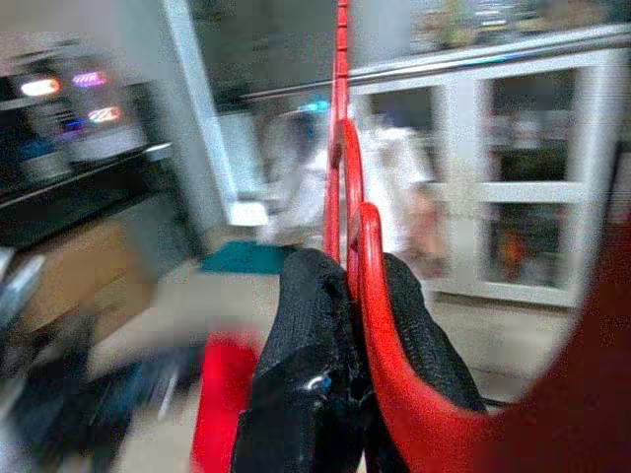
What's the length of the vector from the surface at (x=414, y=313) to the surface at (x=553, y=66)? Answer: I'd say 46.9 in.
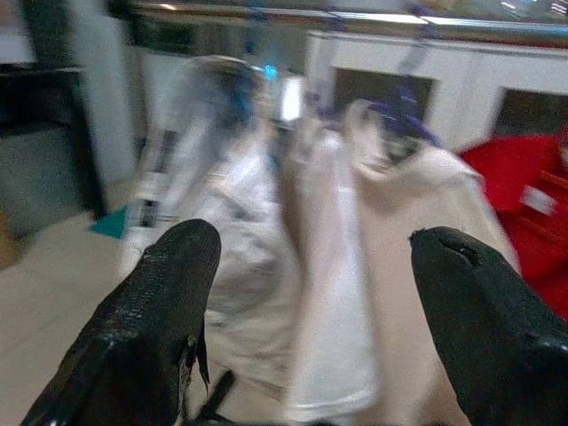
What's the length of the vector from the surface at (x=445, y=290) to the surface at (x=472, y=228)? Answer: I'd say 6.9 in.
